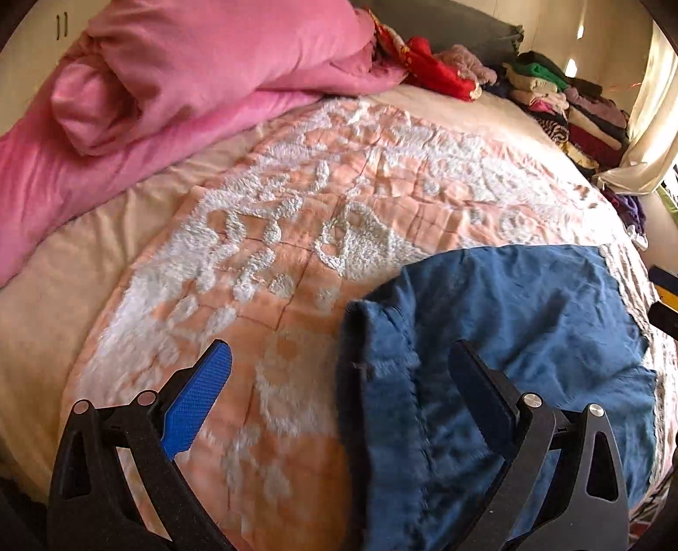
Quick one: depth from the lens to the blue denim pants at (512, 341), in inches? 6.8 in
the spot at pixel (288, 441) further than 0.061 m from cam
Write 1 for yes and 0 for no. 1
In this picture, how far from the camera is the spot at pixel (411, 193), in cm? 27.4 cm
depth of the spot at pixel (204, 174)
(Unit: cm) 28.0 cm
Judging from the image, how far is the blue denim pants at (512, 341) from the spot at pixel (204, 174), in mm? 361 mm
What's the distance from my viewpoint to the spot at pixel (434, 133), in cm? 38.6 cm
